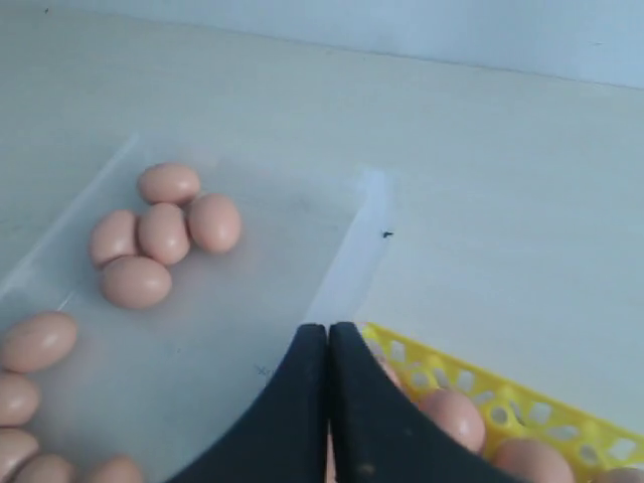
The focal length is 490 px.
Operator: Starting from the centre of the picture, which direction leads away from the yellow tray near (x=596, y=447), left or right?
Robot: left
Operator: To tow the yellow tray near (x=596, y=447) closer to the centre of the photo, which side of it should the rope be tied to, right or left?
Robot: left
